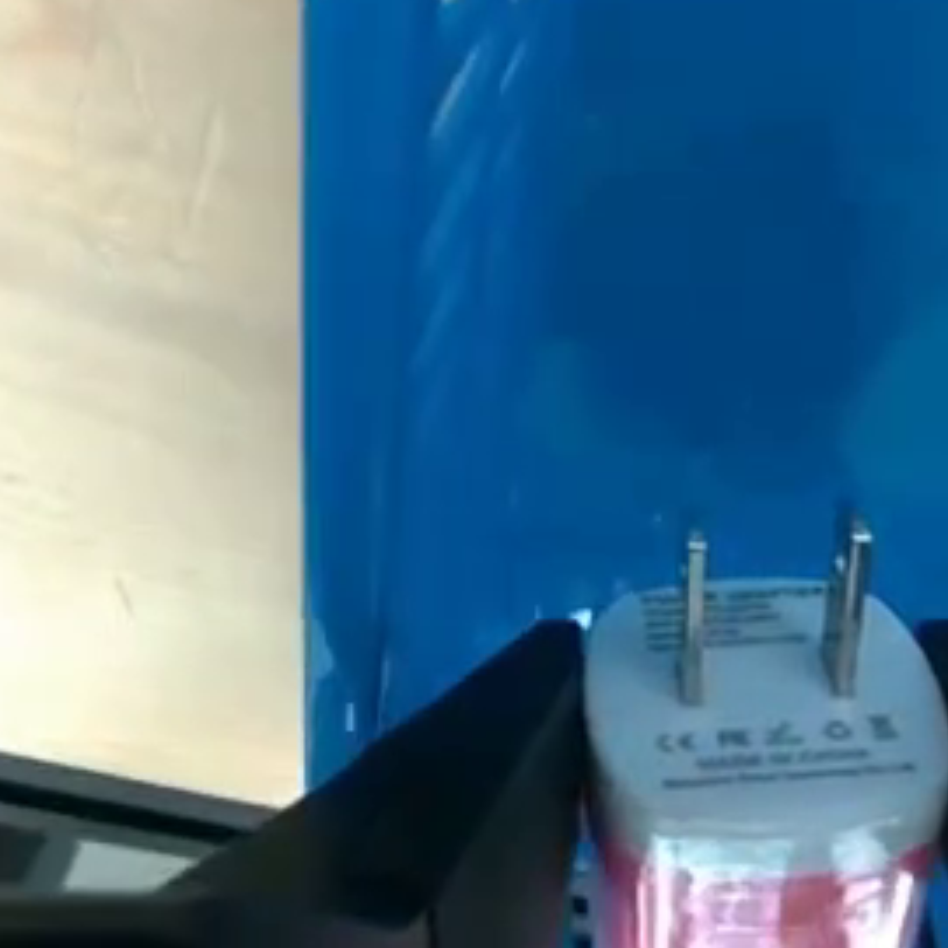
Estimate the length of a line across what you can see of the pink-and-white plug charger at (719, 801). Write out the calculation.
Real size ≈ 2.7 cm
Endpoints: (589, 809), (945, 789)
Size in pixels = √((945 − 589)² + (809 − 789)²) = 357 px
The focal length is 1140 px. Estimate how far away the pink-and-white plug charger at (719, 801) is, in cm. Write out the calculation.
Depth = focal length × real size / size in pixels = 1140 × 2.7 / 357 = 8.6 cm
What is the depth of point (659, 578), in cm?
15.6
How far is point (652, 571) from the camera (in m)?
0.155
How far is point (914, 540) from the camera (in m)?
0.154
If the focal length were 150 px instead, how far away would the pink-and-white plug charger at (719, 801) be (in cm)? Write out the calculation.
Depth = focal length × real size / size in pixels = 150 × 2.7 / 357 = 1.1 cm
